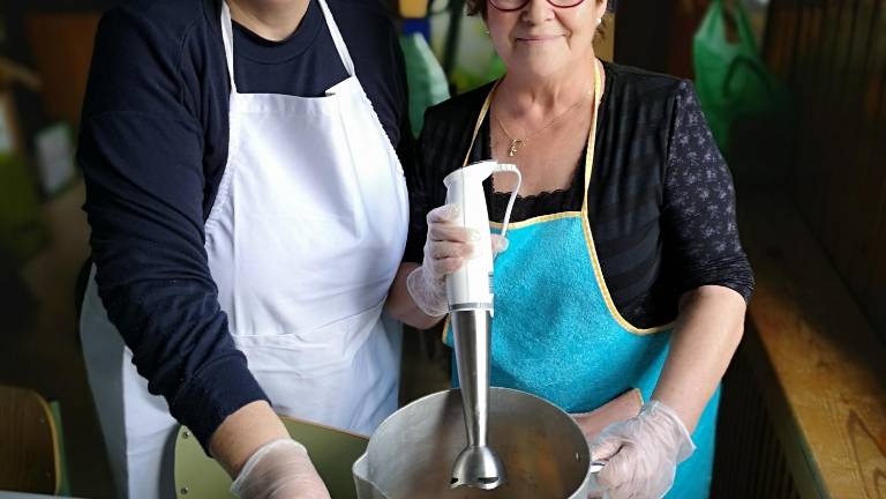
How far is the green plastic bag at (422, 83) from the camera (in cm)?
173.3
